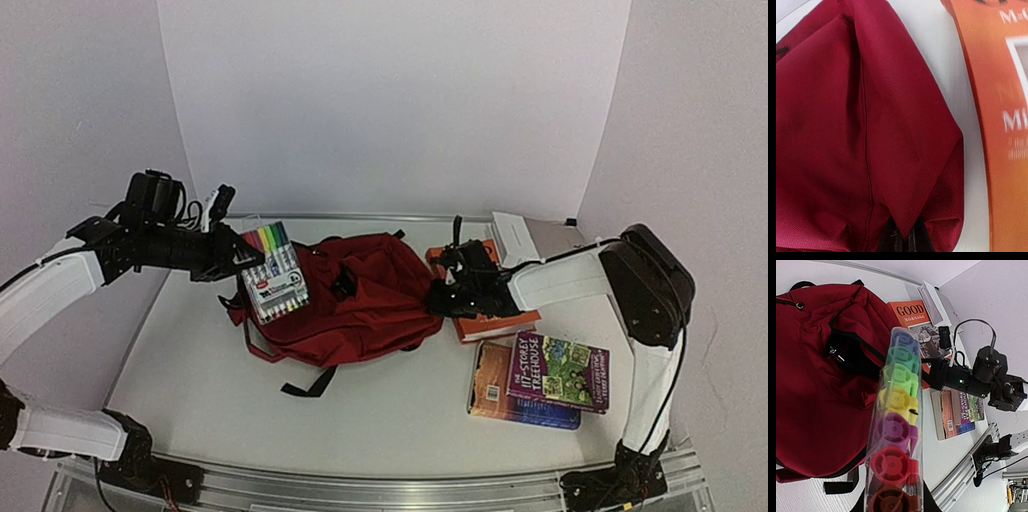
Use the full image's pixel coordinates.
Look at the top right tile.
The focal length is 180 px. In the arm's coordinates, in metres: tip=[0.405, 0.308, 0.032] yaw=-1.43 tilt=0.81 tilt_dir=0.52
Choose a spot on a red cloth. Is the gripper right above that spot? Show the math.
Red cloth: at (850, 131)
Spot straight below the gripper: (913, 216)
Offset right in the picture: about -0.064 m
Offset up in the picture: about 0.061 m
Picture right, in the arm's axes = (cos(yaw), sin(yaw)) = (cos(-1.43), sin(-1.43)) = (0.140, -0.990)
Picture up, in the arm's axes = (-sin(yaw), cos(yaw)) = (0.990, 0.140)
Move = offset right * picture right + offset up * picture up = -0.064 * (0.140, -0.990) + 0.061 * (0.990, 0.140) = (0.051, 0.072) m
Target = tip + move = (0.405, 0.308) + (0.051, 0.072) = (0.456, 0.380) m
Distance to move = sqrt(0.051^2 + 0.072^2) = 0.088 m
Lined up (within 0.02 m)? 0.088 >= 0.02, so no
